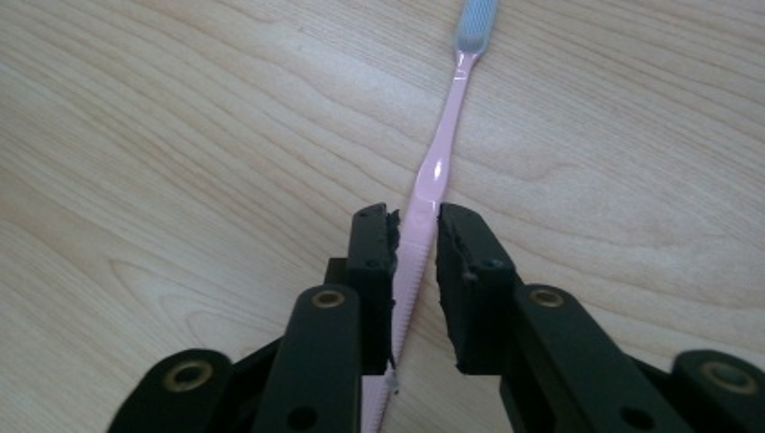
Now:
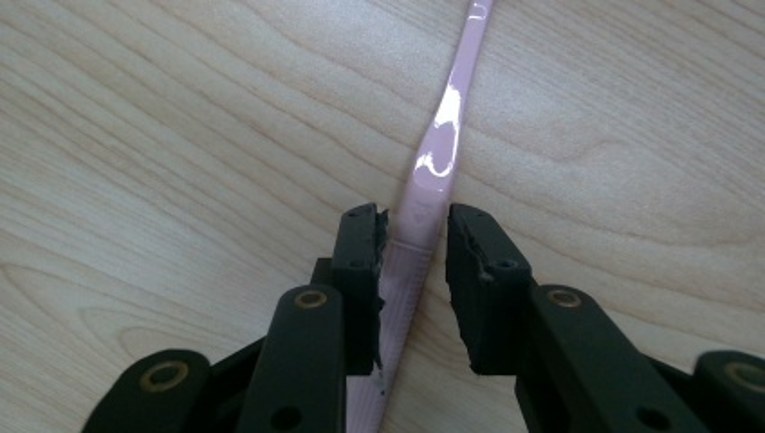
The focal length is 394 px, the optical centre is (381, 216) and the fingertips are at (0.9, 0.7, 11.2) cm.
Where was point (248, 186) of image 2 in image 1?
[292, 201]
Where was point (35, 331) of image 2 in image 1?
[126, 313]
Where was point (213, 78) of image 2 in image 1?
[273, 125]
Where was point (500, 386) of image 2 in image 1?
[486, 386]
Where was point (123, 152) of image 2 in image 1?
[205, 177]
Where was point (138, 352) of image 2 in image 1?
[199, 332]
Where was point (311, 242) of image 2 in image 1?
[337, 244]
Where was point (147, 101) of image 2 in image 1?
[225, 142]
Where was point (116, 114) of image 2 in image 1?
[204, 151]
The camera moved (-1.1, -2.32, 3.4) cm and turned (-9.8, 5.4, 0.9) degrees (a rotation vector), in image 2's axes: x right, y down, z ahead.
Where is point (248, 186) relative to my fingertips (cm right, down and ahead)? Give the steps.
Same point in image 1: (292, 201)
Lens distortion: small
Without the rotation = (292, 201) rotated by (9.8, -5.4, -0.9) degrees = (249, 133)
Parallax in y = 133 - 186 = -53 px
Pixels from centre = 133 - 216 = -83 px
Depth = (focal length × move down - pixels from centre × move ahead) / parallax = (394 × (-2.32) - (-83) × 3.4) / (-53) = (-914.08 - (-282.2)) / (-53) = -631.88 / (-53) = 11.9 cm
Right of the camera = (x - centre x) × depth / focal length = (248 - 381) × 11.9 / 394 = -4.0 cm
Down from the camera = (y - centre y) × depth / focal length = (186 - 216) × 11.9 / 394 = -0.9 cm
From the fingertips = (right, down, depth) - fingertips = (-4.0, -0.9, 11.9) - (0.9, 0.7, 11.2) = (-4.9, -1.6, 0.7) cm
Between the fingers? maybe
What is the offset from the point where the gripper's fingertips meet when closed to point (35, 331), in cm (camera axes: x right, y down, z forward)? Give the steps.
Same point in image 1: (126, 313)
Lens distortion: small
Without the rotation = (126, 313) rotated by (9.8, -5.4, -0.9) degrees = (79, 252)
Parallax in y = 252 - 331 = -79 px
Pixels from centre = 252 - 216 = 36 px
Depth = (focal length × move down - pixels from centre × move ahead) / parallax = (394 × (-2.32) - 36 × 3.4) / (-79) = (-914.08 - 122.4) / (-79) = -1036.48 / (-79) = 13.1 cm
Right of the camera = (x - centre x) × depth / focal length = (35 - 381) × 13.1 / 394 = -11.5 cm
Down from the camera = (y - centre y) × depth / focal length = (331 - 216) × 13.1 / 394 = 3.8 cm
From the fingertips = (right, down, depth) - fingertips = (-11.5, 3.8, 13.1) - (0.9, 0.7, 11.2) = (-12.4, 3.1, 1.9) cm
Between the fingers? no
